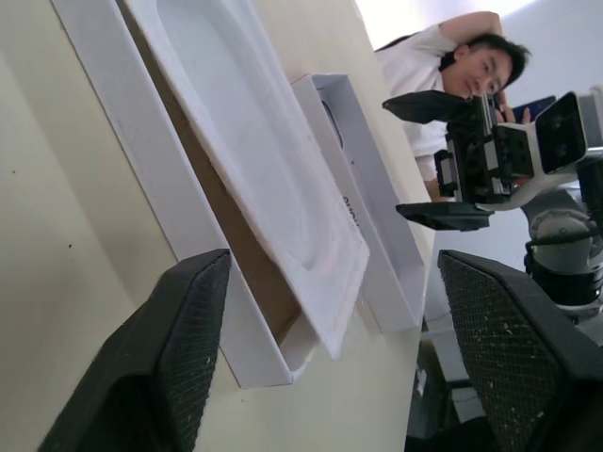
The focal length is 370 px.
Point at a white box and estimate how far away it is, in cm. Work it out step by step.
Pixel: (392, 289)
Endpoints: (324, 74), (409, 328)
Size in pixels = √((409 - 324)² + (328 - 74)²) = 268 px
True size ≈ 22.2 cm
Distance from the camera = focal length × true size / size in pixels = 370 × 22.2 / 268 = 30.6 cm
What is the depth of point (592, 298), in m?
0.352
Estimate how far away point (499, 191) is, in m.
0.256
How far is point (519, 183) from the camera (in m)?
0.257
